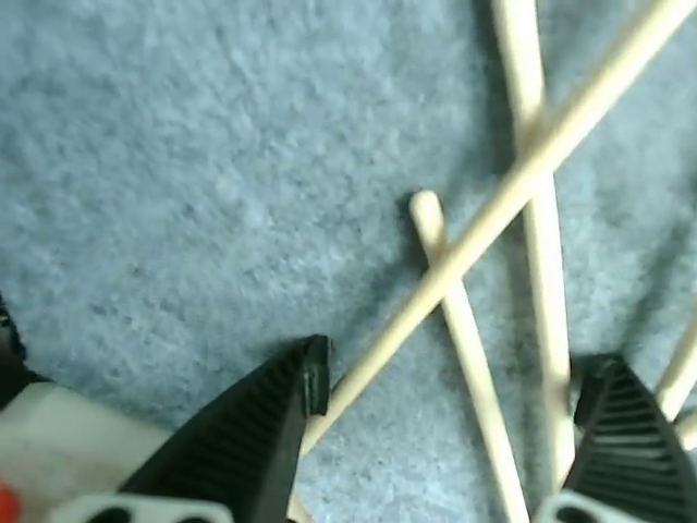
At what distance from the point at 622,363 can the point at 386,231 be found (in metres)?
0.06

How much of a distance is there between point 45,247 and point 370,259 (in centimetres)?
7.2

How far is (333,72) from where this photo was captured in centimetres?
8.5

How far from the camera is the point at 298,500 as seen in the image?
0.15 meters

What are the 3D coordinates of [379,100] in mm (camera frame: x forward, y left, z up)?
(87, -3, 29)

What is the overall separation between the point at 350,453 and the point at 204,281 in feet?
0.21

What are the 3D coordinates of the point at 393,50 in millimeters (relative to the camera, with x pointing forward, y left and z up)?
(83, -6, 36)

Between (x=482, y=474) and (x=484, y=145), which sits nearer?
(x=484, y=145)

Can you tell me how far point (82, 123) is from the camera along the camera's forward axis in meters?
0.09

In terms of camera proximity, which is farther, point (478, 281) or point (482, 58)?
point (478, 281)

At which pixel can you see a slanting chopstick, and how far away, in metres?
(490, 213), 0.086 metres

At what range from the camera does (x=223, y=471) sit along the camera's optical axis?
3.30 inches

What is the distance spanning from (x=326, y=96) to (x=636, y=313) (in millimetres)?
78

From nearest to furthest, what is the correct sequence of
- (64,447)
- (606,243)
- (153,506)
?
(153,506)
(606,243)
(64,447)

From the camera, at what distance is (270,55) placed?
85 millimetres

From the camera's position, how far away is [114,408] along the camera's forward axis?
13.1 cm

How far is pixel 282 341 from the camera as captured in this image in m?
0.12

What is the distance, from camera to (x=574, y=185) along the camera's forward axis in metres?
0.09

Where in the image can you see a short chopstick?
[476,381]
